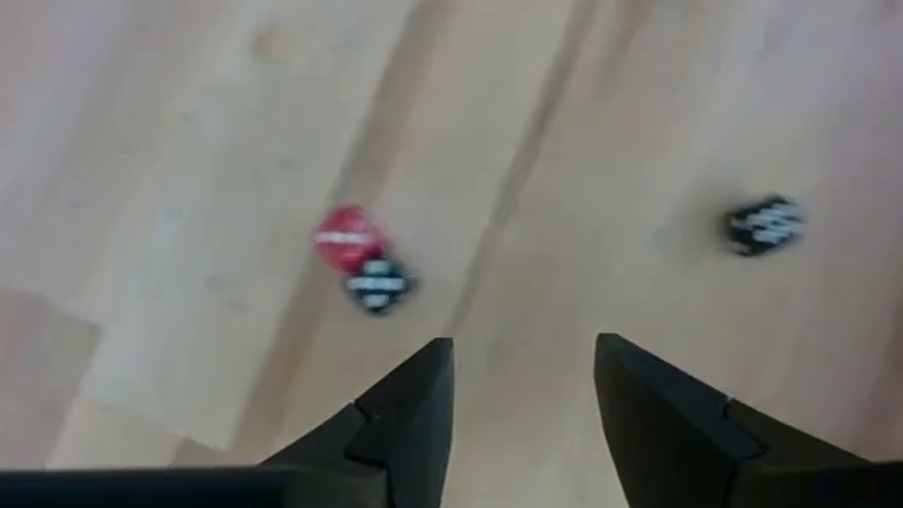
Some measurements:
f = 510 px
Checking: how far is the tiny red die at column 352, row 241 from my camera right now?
130 millimeters

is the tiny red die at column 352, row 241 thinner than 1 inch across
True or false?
true

